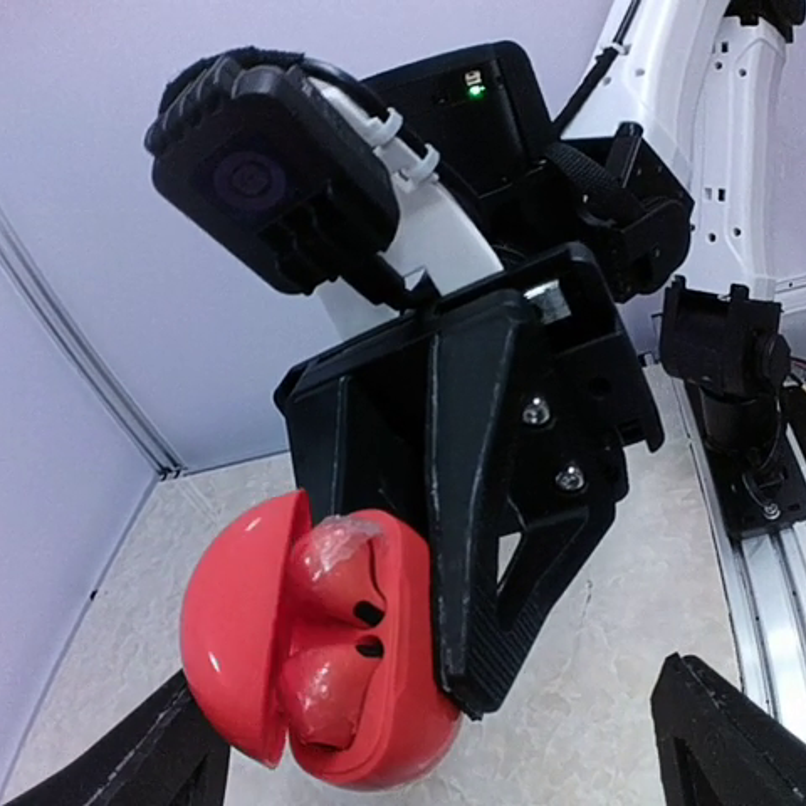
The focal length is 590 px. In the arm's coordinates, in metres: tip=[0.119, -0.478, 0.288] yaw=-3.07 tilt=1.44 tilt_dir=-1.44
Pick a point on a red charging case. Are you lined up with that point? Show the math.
Red charging case: pixel (245, 625)
Going straight down, the gripper lands at: (438, 697)
Offset right in the image ≈ -0.019 m
Offset up in the image ≈ 0.001 m
Image right, in the arm's axes = (cos(yaw), sin(yaw)) = (cos(-3.07), sin(-3.07)) = (-0.997, -0.072)
Image up, in the arm's axes = (-sin(yaw), cos(yaw)) = (0.072, -0.997)
Move = offset right × image right + offset up × image up = -0.019 × (-0.997, -0.072) + 0.001 × (0.072, -0.997) = (0.019, 0.000) m
Goal = tip + move = (0.119, -0.478) + (0.019, 0.000) = (0.138, -0.478) m
Distance to move = √(0.019² + 0.000²) = 0.019 m
Lined up (within 0.02 m)? 0.019 < 0.02, so yes
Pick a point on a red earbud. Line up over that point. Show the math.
Red earbud: pixel (323, 687)
Going straight down, the gripper lands at: (438, 697)
Offset right in the image ≈ -0.009 m
Offset up in the image ≈ -0.006 m
Image right, in the arm's axes = (cos(yaw), sin(yaw)) = (cos(-3.07), sin(-3.07)) = (-0.997, -0.072)
Image up, in the arm's axes = (-sin(yaw), cos(yaw)) = (0.072, -0.997)
Move = offset right × image right + offset up × image up = -0.009 × (-0.997, -0.072) + (-0.006) × (0.072, -0.997) = (0.009, 0.007) m
Goal = tip + move = (0.119, -0.478) + (0.009, 0.007) = (0.128, -0.471) m
Distance to move = √(0.009² + 0.007²) = 0.011 m
Lined up to begin with (within 0.02 m)? 0.011 < 0.02, so yes
